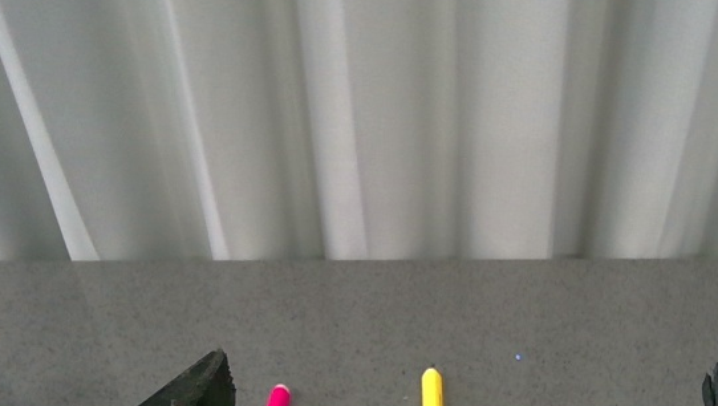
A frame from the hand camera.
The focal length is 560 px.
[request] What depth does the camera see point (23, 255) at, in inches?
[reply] 28.3 in
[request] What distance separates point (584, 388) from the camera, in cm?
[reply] 42.6 cm
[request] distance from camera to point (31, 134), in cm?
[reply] 62.1 cm
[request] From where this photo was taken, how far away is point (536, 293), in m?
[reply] 0.555 m
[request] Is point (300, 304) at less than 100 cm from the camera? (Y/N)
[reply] Y
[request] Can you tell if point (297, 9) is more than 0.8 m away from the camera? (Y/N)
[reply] N
